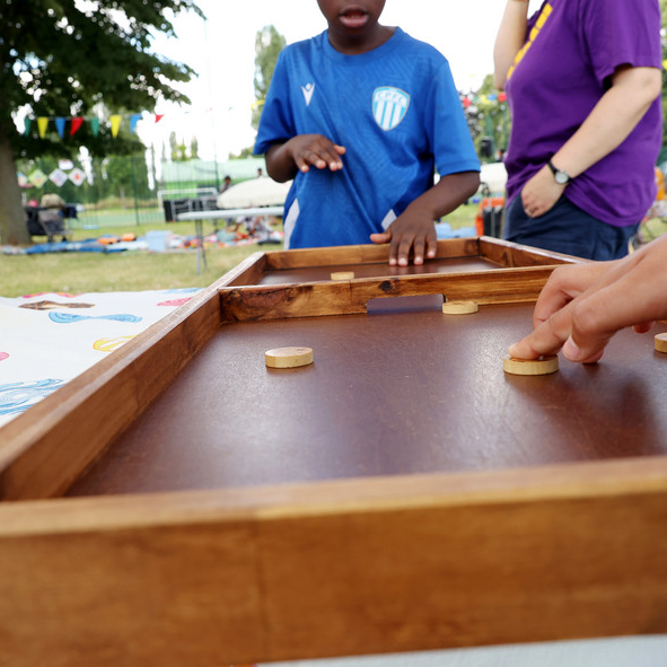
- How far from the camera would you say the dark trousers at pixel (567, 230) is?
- Roughly 7.2 feet.
